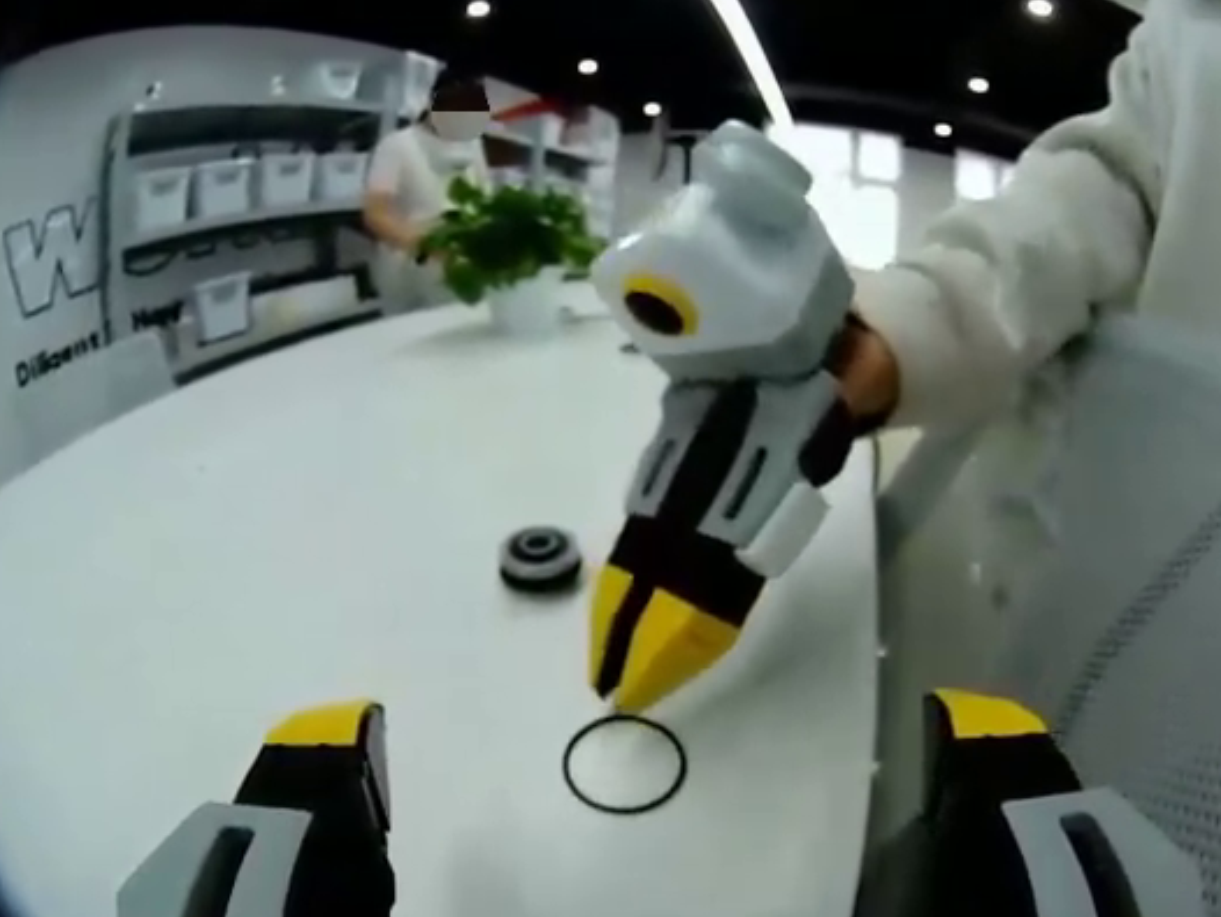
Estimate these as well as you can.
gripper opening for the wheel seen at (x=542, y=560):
4.1 cm
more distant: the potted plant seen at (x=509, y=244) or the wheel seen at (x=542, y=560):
the potted plant
